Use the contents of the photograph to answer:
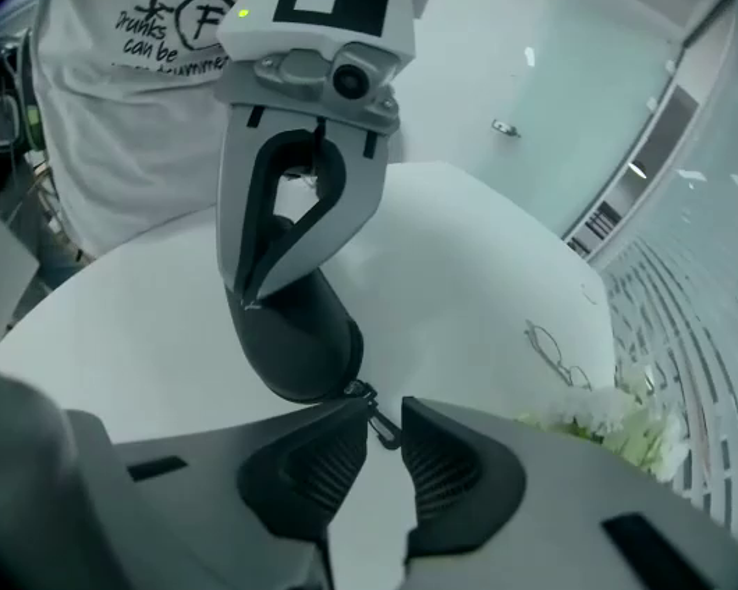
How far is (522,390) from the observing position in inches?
7.17

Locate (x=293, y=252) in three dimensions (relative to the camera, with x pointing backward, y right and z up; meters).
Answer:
(-0.120, -0.045, 0.025)

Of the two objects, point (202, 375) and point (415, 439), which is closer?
point (415, 439)

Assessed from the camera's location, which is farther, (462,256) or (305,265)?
(462,256)

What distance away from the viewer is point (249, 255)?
0.116 meters

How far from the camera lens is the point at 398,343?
0.193m

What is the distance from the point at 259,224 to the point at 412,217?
0.268 metres

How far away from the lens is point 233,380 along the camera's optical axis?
0.475 feet

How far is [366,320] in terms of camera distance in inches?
7.92

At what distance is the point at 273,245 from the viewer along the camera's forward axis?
119mm

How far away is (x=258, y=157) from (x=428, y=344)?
20.4cm

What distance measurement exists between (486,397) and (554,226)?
170.2 centimetres

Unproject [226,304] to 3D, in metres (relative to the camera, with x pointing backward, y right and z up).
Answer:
(-0.180, -0.135, -0.008)

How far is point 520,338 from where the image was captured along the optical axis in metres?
0.223

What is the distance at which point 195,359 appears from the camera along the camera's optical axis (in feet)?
0.477

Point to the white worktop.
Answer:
[127,348]

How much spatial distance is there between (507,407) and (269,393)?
0.216m

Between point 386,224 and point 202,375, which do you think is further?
point 386,224
